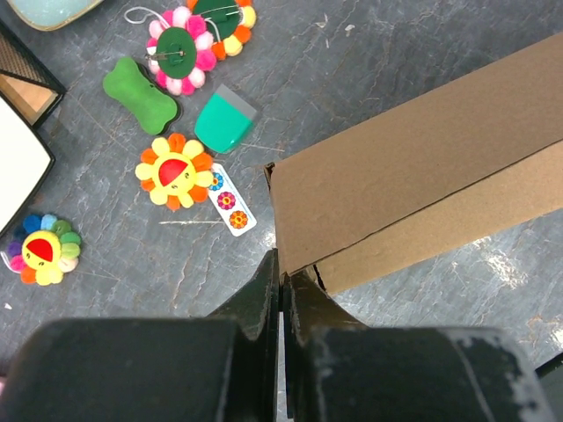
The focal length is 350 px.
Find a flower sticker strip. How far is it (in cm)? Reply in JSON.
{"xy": [227, 201], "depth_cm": 32.9}
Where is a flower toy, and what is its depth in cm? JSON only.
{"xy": [177, 178], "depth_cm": 31.4}
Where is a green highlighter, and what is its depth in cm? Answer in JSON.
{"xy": [223, 123], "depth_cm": 30.4}
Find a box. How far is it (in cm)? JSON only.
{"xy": [458, 164], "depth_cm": 13.1}
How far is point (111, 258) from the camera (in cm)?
35.2
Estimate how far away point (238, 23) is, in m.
0.298
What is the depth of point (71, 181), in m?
0.348
